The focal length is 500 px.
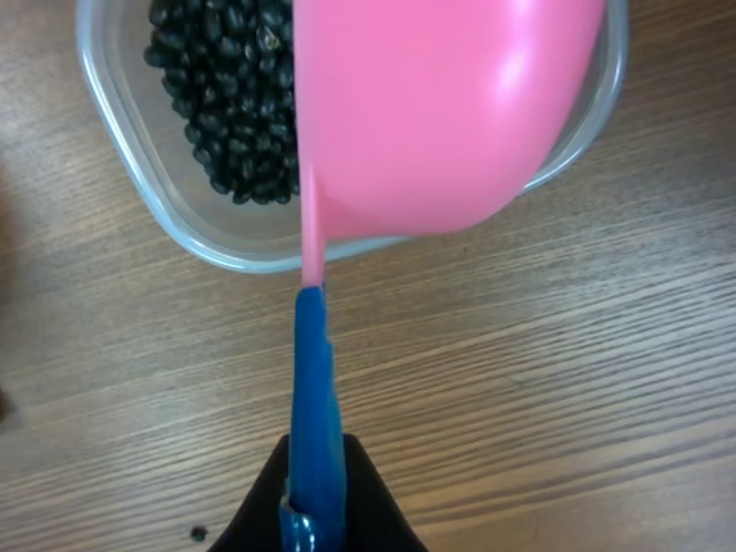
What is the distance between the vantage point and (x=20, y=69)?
0.203 metres

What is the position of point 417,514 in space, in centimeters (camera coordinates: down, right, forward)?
(16.1, 3.3, 33.8)

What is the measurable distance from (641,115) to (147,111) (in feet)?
0.711

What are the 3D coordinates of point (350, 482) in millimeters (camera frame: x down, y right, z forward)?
(29, -3, 71)

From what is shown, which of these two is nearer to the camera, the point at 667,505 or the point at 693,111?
the point at 693,111

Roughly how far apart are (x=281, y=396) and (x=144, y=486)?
4.54 inches

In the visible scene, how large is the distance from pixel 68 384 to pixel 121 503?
98mm

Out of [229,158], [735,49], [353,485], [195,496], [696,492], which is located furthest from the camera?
[696,492]

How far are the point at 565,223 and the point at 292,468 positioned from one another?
0.230 m

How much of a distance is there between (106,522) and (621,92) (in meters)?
0.392

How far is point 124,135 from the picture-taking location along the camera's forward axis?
153mm

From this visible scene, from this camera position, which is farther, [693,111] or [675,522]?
[675,522]

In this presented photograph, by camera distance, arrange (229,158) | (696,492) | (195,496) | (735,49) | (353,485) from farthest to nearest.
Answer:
(696,492) → (195,496) → (735,49) → (229,158) → (353,485)

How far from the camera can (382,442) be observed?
1.014ft

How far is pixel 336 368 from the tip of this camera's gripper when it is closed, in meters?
0.189

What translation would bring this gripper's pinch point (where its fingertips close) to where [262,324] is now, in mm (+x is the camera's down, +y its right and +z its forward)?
(-8, -48, 173)

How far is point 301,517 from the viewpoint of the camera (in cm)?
6.1

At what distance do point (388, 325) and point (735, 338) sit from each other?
0.650 feet

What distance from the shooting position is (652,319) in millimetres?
290

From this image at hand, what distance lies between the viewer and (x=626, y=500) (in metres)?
0.350

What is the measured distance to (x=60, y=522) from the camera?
31.4 centimetres

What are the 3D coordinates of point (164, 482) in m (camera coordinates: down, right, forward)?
(0.133, -0.131, 0.308)

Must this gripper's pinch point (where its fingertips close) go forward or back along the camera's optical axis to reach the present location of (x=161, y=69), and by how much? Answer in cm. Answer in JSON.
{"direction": "forward", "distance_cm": 8.0}

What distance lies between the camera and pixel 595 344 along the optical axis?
0.293 m

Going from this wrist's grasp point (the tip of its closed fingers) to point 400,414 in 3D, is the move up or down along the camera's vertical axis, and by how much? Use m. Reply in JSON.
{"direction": "down", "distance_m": 0.048}

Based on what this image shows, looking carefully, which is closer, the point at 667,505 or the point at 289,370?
the point at 289,370

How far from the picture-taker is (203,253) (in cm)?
16.9
